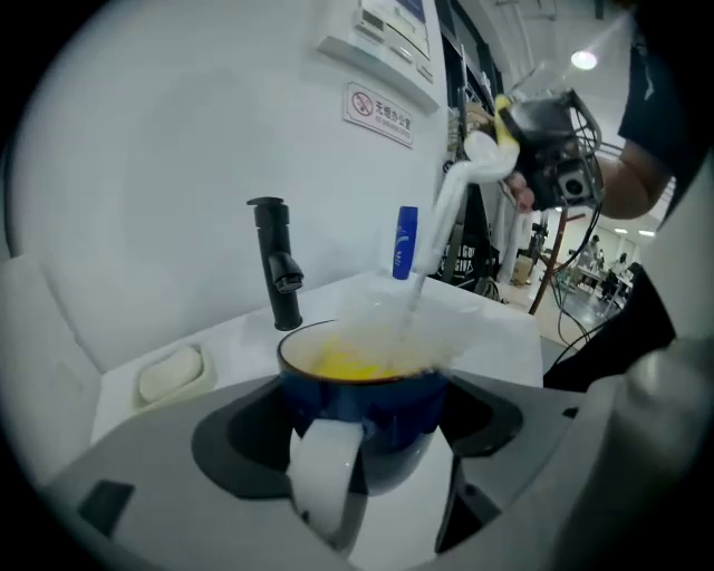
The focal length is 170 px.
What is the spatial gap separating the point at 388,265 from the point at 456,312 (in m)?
0.255

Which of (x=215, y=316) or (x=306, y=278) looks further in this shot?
(x=306, y=278)

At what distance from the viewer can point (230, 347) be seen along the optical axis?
201mm

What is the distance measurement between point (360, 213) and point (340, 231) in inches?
2.80

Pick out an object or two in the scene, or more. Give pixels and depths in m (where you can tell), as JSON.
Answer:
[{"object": "brush", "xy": [449, 213]}, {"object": "cup", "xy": [363, 394], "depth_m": 0.060}]

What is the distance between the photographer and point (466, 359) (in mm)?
203

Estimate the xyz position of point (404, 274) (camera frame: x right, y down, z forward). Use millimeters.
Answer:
(116, -33, 425)

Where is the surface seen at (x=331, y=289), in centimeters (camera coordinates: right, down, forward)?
(-5.9, 0.4, 35.9)

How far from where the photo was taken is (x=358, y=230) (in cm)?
39.9

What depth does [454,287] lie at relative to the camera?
0.394m

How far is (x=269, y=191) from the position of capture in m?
0.245

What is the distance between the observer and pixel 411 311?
306 millimetres

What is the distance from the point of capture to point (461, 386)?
0.232ft

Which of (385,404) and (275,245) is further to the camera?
(275,245)

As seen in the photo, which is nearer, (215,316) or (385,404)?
(385,404)

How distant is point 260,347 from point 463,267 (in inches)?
23.67

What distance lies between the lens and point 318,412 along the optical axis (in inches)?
2.57

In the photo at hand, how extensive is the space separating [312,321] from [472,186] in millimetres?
622
